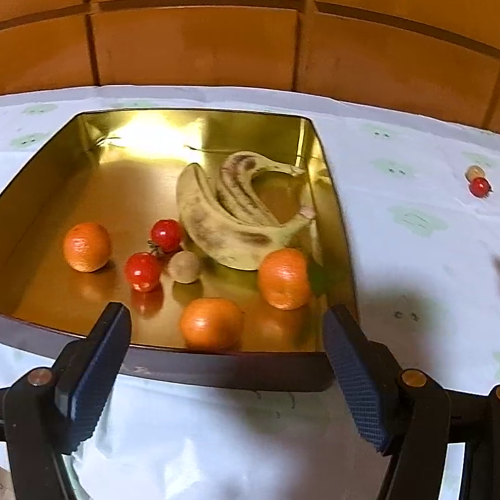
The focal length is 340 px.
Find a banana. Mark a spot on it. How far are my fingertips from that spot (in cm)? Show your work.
Where the fingertips would meet: at (224, 305), depth: about 13.1 cm
Banana: at (235, 244), depth: about 25.0 cm
Forward = object depth - fingertip depth = 25.0 - 13.1 = 11.9 cm
Right of the fingertips: about 0.8 cm
Down from the fingertips: about -1.4 cm
Total distance = sqrt(forward^2 + right^2 + down^2) = sqrt(11.9^2 + 0.8^2 + (-1.4)^2) = 12.0 cm
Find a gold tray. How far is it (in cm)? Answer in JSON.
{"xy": [111, 168], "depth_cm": 37.4}
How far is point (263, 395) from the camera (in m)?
0.190
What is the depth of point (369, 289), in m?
0.255
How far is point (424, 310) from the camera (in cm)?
23.7
